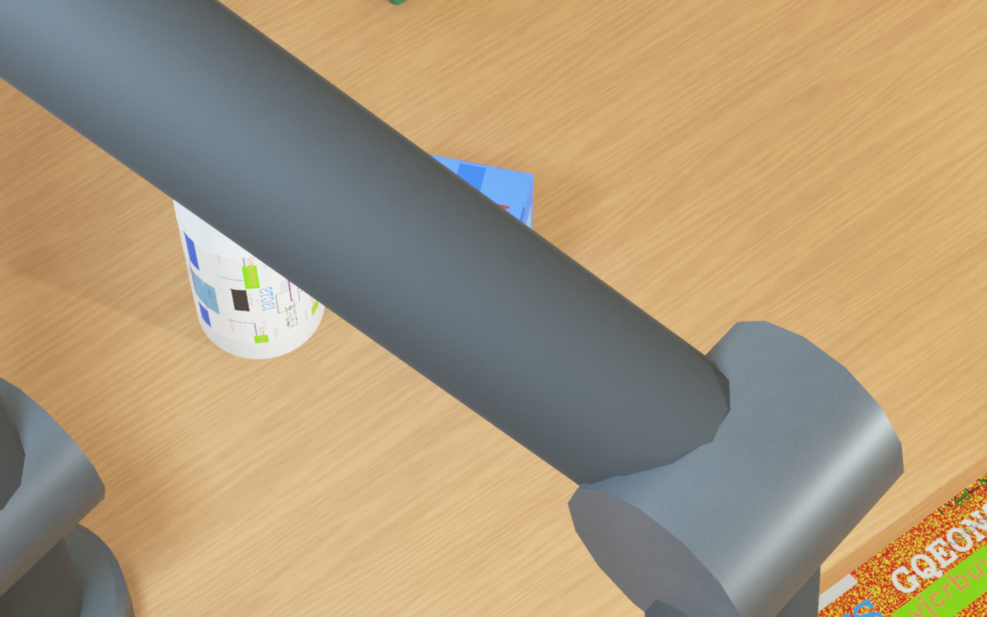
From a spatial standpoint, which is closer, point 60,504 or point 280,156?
point 280,156

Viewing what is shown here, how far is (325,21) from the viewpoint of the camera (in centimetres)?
123.1

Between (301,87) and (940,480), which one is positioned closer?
(301,87)

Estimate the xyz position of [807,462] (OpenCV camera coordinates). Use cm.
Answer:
(8.3, 4.0, 67.6)

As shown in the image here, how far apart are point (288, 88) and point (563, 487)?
0.489m

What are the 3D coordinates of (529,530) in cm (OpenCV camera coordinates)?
(1.5, 9.5, 110.3)

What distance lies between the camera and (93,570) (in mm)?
1056

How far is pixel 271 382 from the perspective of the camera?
44.77 inches

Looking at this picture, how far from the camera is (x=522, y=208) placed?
107.6 centimetres

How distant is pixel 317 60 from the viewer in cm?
122.0

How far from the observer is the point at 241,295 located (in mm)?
1092

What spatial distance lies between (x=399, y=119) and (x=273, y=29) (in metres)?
0.080

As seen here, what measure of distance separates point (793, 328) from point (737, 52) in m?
0.150

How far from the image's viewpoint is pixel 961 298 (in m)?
1.157

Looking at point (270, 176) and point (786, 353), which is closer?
point (270, 176)

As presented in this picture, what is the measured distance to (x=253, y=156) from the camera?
0.644 metres

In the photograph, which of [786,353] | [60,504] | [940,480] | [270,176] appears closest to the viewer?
[270,176]

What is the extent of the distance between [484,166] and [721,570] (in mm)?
447

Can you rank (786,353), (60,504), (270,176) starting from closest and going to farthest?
(270,176) → (786,353) → (60,504)

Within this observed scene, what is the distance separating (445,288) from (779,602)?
0.404 feet

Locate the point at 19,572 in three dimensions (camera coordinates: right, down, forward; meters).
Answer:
(-0.175, 0.098, 0.953)

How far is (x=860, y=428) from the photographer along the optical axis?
683mm

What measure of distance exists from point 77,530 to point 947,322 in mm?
394
